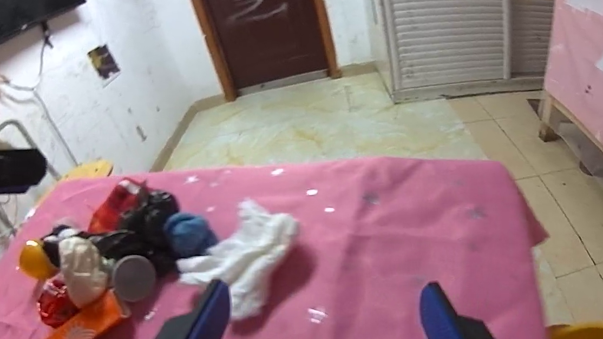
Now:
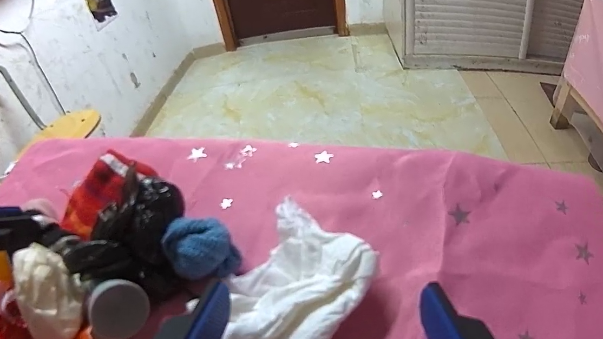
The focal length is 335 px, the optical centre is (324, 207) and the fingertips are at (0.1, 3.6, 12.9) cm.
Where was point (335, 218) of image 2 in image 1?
[282, 210]
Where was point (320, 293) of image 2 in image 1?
[260, 248]
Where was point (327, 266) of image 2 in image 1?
[268, 234]
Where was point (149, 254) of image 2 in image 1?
[155, 238]
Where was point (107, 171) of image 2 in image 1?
[124, 191]
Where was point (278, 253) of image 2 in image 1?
[237, 230]
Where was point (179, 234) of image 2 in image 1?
[174, 222]
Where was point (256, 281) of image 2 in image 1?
[222, 249]
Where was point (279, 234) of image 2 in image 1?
[239, 219]
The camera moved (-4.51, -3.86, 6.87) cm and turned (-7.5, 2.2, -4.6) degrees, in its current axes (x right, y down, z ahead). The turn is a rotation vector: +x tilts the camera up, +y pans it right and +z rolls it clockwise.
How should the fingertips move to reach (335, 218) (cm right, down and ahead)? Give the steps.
Match in image 1: (282, 210)
Lens distortion: small
Corrected for the turn = (282, 210) rotated by (7.5, -2.2, 4.6) degrees = (270, 162)
Shift in x = 270 - 335 = -65 px
Pixels from centre = 270 - 324 = -54 px
Depth = (focal length × move right - pixels from centre × move ahead) / shift = (335 × (-4.51) - (-54) × 6.87) / (-65) = (-1510.85 - (-370.98)) / (-65) = -1139.87 / (-65) = 17.5 cm
Right of the camera = (x - centre x) × depth / focal length = (335 - 324) × 17.5 / 335 = 0.6 cm
Down from the camera = (y - centre y) × depth / focal length = (218 - 207) × 17.5 / 335 = 0.6 cm
Offset = (right, down, depth) - fingertips = (0.6, 0.6, 17.5) - (0.1, 3.6, 12.9) = (0.5, -3.0, 4.6) cm
Between the fingers? no
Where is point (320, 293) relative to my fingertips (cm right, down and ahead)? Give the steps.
Match in image 1: (260, 248)
Lens distortion: small
Corrected for the turn = (260, 248) rotated by (7.5, -2.2, 4.6) degrees = (246, 198)
Shift in y = 198 - 293 = -95 px
Pixels from centre = 198 - 207 = -9 px
Depth = (focal length × move down - pixels from centre × move ahead) / shift = (335 × (-3.86) - (-9) × 6.87) / (-95) = (-1293.1 - (-61.83)) / (-95) = -1231.27 / (-95) = 13.0 cm
Right of the camera = (x - centre x) × depth / focal length = (320 - 324) × 13.0 / 335 = -0.2 cm
Down from the camera = (y - centre y) × depth / focal length = (293 - 207) × 13.0 / 335 = 3.3 cm
Offset = (right, down, depth) - fingertips = (-0.2, 3.3, 13.0) - (0.1, 3.6, 12.9) = (-0.3, -0.3, 0.1) cm
Between the fingers? yes
